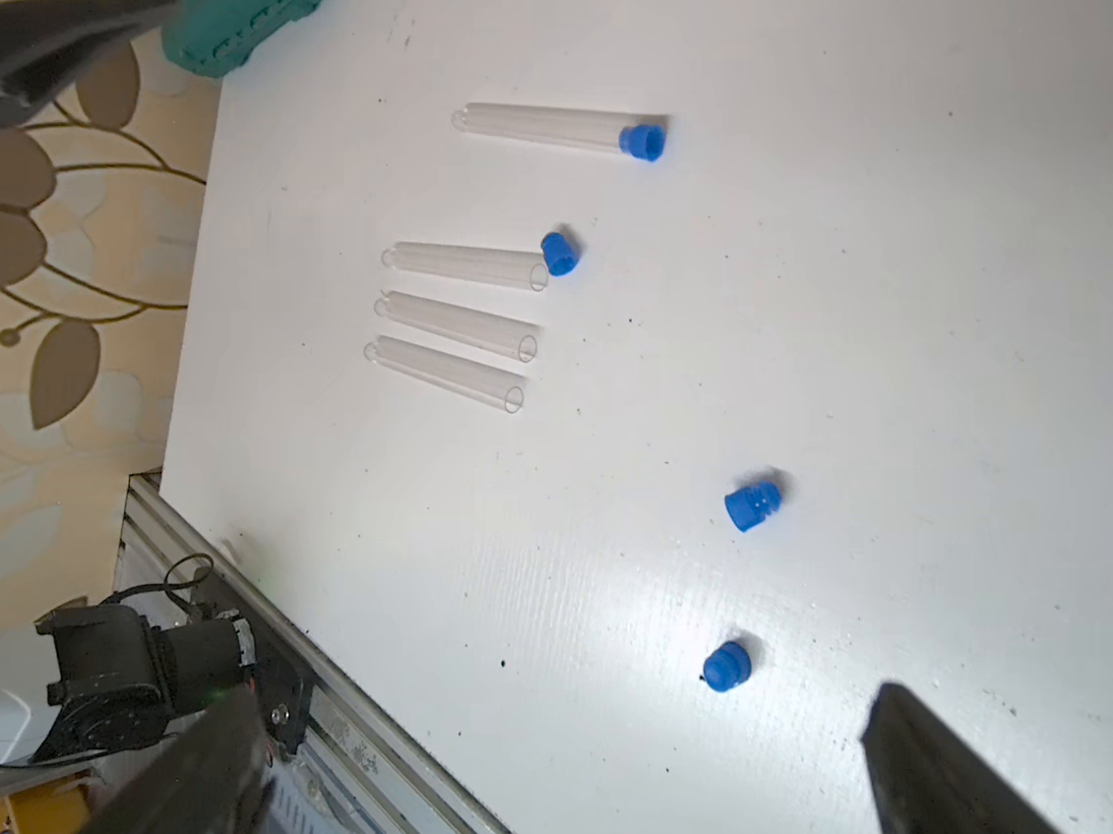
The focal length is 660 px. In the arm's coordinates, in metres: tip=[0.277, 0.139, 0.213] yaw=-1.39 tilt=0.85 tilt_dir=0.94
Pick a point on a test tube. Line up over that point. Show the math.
Test tube: at (411, 359)
Going straight down, the gripper lands at: (886, 548)
Gap right in the picture ~ -0.288 m
Gap up in the picture ~ 0.086 m
Picture right, in the arm's axes = (cos(yaw), sin(yaw)) = (cos(-1.39), sin(-1.39)) = (0.180, -0.984)
Picture up, in the arm's axes = (-sin(yaw), cos(yaw)) = (0.984, 0.180)
Move = gap right * picture right + gap up * picture up = -0.288 * (0.180, -0.984) + 0.086 * (0.984, 0.180) = (0.033, 0.299) m
Goal = tip + move = (0.277, 0.139) + (0.033, 0.299) = (0.310, 0.438) m
Distance to move = sqrt(0.033**2 + 0.299**2) = 0.301 m
Lined up already (within 0.02 m)? 0.301 >= 0.02, so no
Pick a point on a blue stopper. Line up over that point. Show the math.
Blue stopper: at (726, 667)
Going straight down, the gripper lands at: (886, 548)
Gap right in the picture ~ -0.061 m
Gap up in the picture ~ -0.051 m
Picture right, in the arm's axes = (cos(yaw), sin(yaw)) = (cos(-1.39), sin(-1.39)) = (0.180, -0.984)
Picture up, in the arm's axes = (-sin(yaw), cos(yaw)) = (0.984, 0.180)
Move = gap right * picture right + gap up * picture up = -0.061 * (0.180, -0.984) + (-0.051) * (0.984, 0.180) = (-0.061, 0.051) m
Goal = tip + move = (0.277, 0.139) + (-0.061, 0.051) = (0.216, 0.190) m
Distance to move = sqrt((-0.061)**2 + 0.051**2) = 0.080 m
Lined up already (within 0.02 m)? 0.080 >= 0.02, so no
